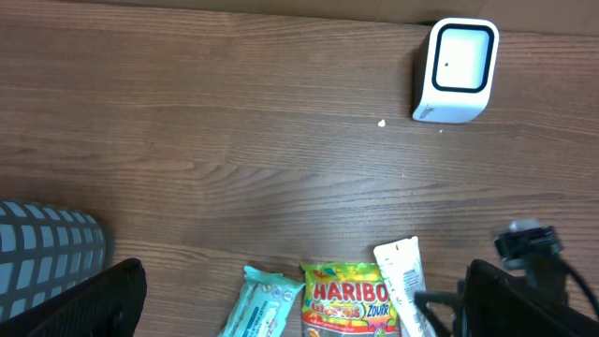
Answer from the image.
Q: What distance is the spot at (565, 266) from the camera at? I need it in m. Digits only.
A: 0.263
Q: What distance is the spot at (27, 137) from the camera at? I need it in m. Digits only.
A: 0.472
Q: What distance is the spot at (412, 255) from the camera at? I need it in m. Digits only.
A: 0.421
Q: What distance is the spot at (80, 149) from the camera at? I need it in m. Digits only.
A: 0.467
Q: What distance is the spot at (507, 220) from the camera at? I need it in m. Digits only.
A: 0.438
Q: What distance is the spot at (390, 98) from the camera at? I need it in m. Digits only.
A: 0.470
